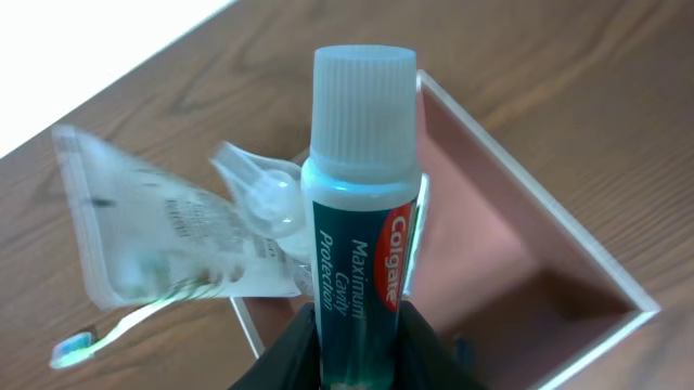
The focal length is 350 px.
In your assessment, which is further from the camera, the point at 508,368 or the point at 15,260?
the point at 15,260

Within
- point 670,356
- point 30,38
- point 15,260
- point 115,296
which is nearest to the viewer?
point 115,296

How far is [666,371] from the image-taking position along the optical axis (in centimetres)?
23.2

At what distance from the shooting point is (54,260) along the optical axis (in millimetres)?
383

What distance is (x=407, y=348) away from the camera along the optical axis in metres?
0.077

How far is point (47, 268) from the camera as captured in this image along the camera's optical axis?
38.3 cm

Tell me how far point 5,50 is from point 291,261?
416 mm

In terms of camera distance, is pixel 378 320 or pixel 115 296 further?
pixel 115 296

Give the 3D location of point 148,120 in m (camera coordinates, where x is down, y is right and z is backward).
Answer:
(-0.090, -0.242, -0.417)

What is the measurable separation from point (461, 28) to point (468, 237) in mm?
215

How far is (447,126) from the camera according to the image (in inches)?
10.06

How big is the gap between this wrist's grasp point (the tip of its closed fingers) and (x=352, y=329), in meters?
0.025

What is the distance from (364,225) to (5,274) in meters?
0.520

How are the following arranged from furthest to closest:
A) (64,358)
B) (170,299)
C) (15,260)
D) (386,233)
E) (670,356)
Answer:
(15,260) → (64,358) → (670,356) → (170,299) → (386,233)

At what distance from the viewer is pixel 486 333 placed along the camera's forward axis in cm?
26.1

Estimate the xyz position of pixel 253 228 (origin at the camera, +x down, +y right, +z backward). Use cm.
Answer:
(1.5, -4.4, -16.0)

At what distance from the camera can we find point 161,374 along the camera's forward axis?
313 mm

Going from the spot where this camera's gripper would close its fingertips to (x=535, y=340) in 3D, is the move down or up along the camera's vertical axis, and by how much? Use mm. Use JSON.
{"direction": "down", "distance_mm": 71}

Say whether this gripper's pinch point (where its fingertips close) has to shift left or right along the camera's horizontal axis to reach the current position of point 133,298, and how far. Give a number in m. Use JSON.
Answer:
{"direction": "left", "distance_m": 0.070}

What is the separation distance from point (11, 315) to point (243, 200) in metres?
0.403

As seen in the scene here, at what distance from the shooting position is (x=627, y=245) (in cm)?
26.0

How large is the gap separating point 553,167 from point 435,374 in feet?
0.914

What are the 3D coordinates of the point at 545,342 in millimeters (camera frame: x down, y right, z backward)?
(103, 137, -244)

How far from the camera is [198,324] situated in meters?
0.320

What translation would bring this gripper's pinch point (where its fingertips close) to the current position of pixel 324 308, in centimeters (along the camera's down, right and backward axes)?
(-1.1, -0.4, 2.3)

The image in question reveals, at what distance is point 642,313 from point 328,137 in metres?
0.193

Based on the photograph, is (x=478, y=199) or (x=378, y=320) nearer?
(x=378, y=320)
